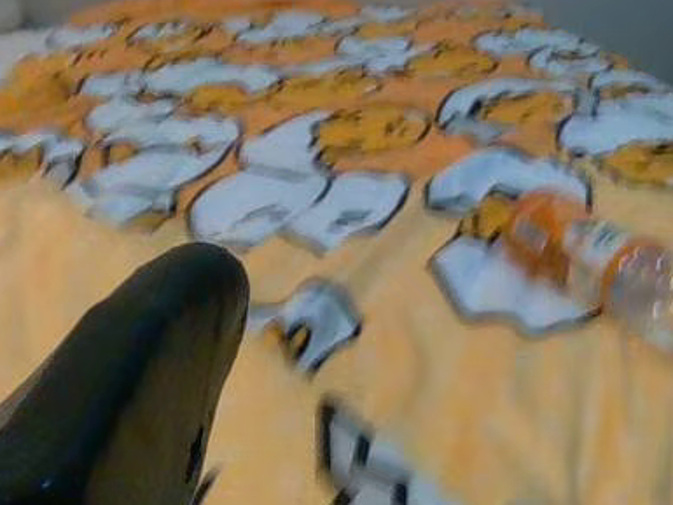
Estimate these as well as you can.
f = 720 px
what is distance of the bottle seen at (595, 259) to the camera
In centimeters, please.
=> 39.2 centimeters
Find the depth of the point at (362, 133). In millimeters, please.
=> 667 millimeters
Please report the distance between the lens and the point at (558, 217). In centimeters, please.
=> 42.1 centimeters
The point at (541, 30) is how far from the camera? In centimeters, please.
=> 100.2 centimeters
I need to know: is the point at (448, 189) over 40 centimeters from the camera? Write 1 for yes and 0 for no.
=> 1
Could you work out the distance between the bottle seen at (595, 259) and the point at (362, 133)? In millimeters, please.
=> 322 millimeters
